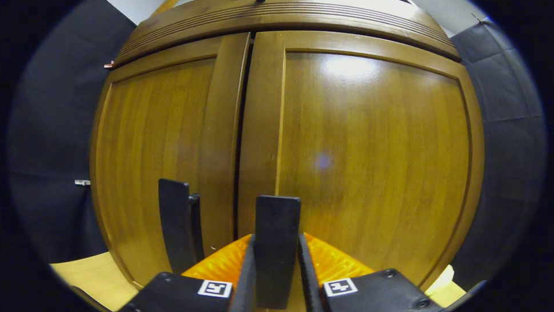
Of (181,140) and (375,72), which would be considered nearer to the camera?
(375,72)

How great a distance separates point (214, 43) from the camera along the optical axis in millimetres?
158

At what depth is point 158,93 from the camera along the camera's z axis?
0.546ft

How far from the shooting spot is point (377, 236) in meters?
0.130

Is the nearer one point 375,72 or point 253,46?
point 375,72

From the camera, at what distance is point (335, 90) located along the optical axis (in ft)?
0.454

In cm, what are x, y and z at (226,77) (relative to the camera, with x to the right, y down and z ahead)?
(-4.7, -8.3, 15.3)

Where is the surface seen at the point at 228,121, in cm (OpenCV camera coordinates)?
(-4.3, -3.4, 15.3)

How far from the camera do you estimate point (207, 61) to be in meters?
0.159

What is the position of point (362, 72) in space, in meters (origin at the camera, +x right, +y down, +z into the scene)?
(0.077, -0.084, 0.134)

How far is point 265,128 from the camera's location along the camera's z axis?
14.5cm

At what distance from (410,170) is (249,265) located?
0.148 meters

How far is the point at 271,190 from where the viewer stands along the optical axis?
0.470 ft

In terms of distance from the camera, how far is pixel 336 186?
0.137 metres

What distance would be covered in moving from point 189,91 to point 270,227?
161 mm

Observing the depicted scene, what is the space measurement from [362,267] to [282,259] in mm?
60

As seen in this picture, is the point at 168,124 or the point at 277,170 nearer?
the point at 277,170

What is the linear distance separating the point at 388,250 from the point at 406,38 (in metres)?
0.257

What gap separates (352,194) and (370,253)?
0.073 m

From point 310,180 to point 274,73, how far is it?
0.353 feet

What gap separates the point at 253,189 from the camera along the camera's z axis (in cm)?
14.6
